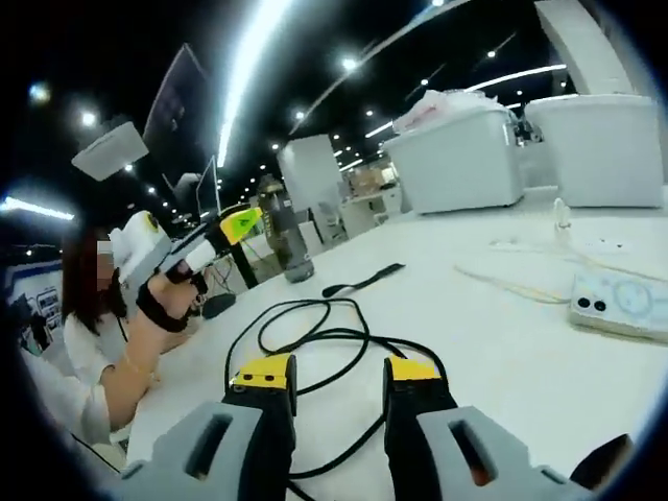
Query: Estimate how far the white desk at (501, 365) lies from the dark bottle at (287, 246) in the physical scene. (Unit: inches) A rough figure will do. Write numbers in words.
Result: Seventeen inches.
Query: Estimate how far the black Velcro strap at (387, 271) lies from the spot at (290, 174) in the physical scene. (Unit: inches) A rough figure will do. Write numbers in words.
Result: One hundred ninety-five inches.
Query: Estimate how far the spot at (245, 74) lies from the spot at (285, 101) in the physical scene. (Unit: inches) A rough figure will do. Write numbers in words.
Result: Fifty-nine inches.
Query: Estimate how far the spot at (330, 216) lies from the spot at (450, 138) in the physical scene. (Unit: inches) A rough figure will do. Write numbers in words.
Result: One hundred seventy-one inches.
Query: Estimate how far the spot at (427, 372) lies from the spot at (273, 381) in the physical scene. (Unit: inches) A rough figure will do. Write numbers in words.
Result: Three inches.
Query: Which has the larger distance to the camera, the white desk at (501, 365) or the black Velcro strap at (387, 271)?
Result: The black Velcro strap.
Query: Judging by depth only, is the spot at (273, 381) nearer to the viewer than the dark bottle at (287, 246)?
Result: Yes.
